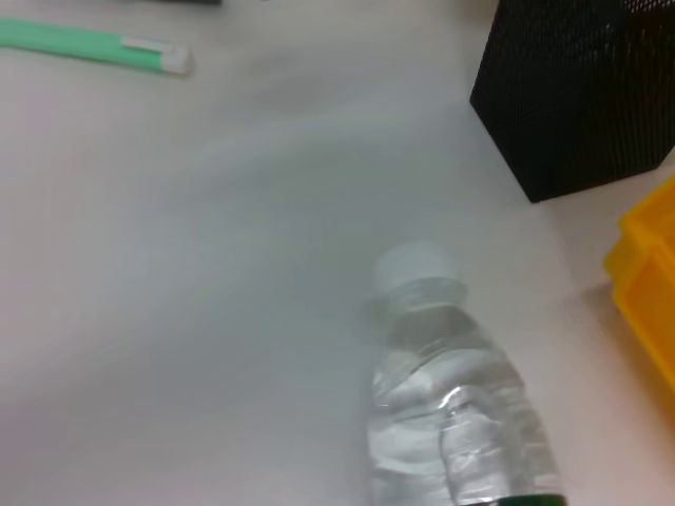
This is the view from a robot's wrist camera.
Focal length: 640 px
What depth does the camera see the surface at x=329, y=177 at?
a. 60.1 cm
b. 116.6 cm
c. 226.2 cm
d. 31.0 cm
d
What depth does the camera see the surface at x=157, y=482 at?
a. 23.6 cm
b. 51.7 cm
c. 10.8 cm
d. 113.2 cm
a
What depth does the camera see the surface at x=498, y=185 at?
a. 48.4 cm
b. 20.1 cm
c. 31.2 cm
c
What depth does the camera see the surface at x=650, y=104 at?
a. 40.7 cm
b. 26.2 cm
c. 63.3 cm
b
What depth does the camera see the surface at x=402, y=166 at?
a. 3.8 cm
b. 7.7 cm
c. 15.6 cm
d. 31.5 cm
d
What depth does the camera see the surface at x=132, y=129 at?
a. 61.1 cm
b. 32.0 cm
b
